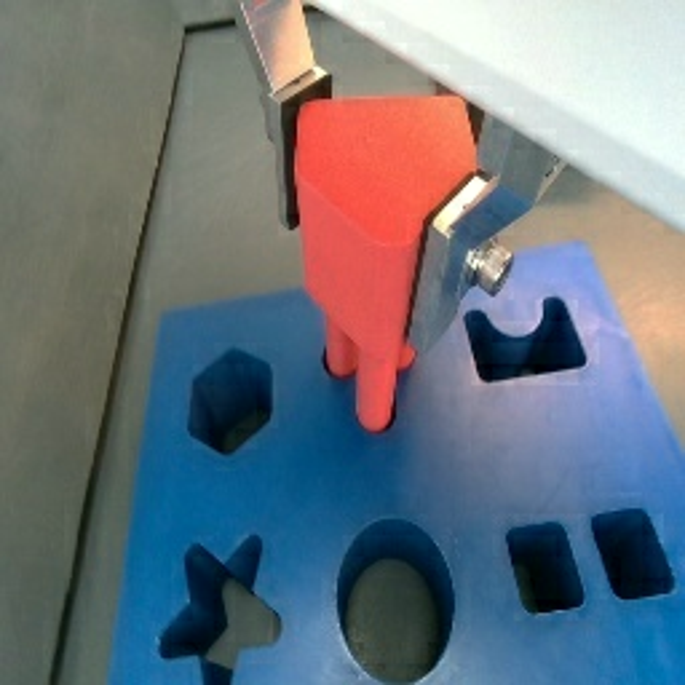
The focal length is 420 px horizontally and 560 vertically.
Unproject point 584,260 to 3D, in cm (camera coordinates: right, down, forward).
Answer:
(13.0, -3.3, 21.7)

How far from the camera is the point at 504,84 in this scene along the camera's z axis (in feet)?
0.236

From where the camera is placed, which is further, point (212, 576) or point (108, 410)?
point (108, 410)

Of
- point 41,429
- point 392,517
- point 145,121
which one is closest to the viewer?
point 392,517

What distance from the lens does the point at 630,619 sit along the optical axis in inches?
5.77

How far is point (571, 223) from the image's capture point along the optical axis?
0.296 meters

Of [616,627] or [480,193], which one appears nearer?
[480,193]

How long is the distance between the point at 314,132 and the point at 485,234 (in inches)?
2.47

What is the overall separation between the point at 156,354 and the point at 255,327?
0.172ft

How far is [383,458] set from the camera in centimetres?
18.1

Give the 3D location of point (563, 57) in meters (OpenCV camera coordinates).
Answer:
(0.036, -0.034, 0.065)

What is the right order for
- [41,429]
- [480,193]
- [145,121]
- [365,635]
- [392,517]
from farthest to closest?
[145,121] → [41,429] → [365,635] → [392,517] → [480,193]

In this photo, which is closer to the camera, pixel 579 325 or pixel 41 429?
pixel 579 325

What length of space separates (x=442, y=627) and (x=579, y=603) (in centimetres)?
5.6

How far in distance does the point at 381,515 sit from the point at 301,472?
3.7 centimetres

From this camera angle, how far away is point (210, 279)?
306 millimetres

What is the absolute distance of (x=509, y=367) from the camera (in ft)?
0.716

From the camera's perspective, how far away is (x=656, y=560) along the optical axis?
158 mm

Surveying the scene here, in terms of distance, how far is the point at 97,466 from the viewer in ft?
0.818

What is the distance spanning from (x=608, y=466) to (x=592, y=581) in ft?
0.122

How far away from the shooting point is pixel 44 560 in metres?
0.209

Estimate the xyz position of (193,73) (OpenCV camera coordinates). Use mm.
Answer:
(-149, -216, 440)
